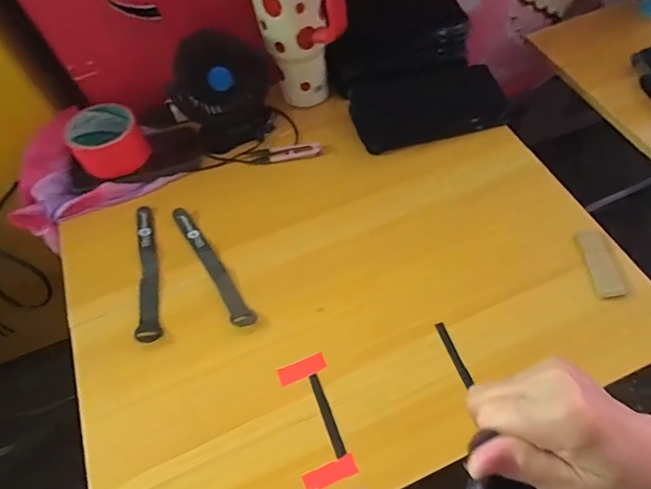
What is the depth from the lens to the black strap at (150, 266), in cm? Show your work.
Edges: (149, 206), (149, 343)
Physical size across the view ≈ 15.9 cm
Size in pixels = 343 − 206 = 137 px
Focal length ≈ 450 px
Depth = focal length × physical size / size in pixels = 450 × 15.9 / 137 = 52.2 cm
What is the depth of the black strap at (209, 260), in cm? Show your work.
Edges: (173, 210), (248, 326)
Physical size across the view ≈ 16.2 cm
Size in pixels = √((248 − 173)² + (326 − 210)²) = 138 px
Depth = focal length × physical size / size in pixels = 450 × 16.2 / 138 = 52.8 cm
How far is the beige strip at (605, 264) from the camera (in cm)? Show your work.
Edges: (589, 229), (615, 298)
Physical size across the view ≈ 8.0 cm
Size in pixels = √((615 − 589)² + (298 − 229)²) = 74 px
Depth = focal length × physical size / size in pixels = 450 × 8.0 / 74 = 48.6 cm
